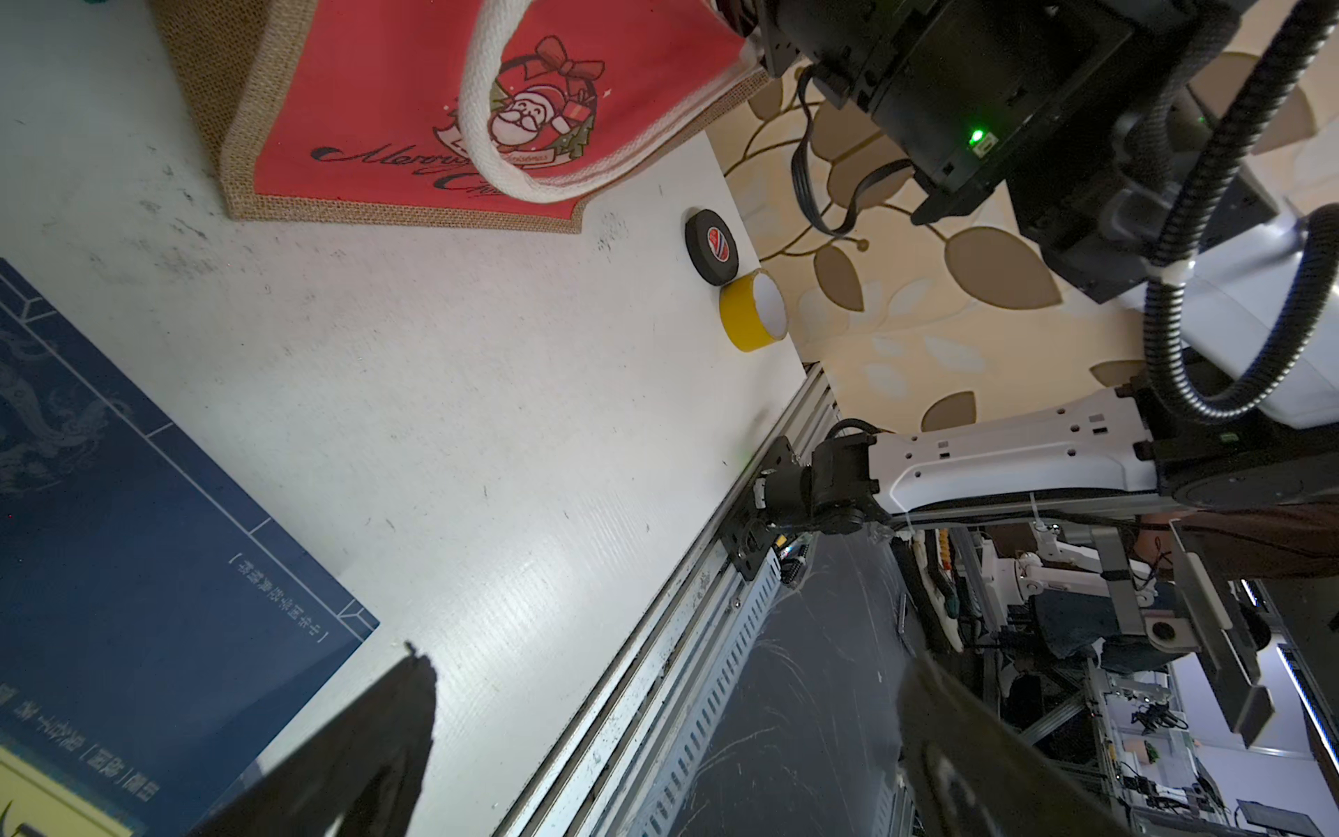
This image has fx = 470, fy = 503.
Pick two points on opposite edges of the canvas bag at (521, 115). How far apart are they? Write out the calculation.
Actual span ≈ 28.9 cm
Edge pixels: (192, 115), (717, 115)
Span in the image = 717 - 192 = 525 px
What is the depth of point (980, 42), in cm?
16.9
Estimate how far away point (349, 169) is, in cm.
26.2
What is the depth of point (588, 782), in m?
0.331
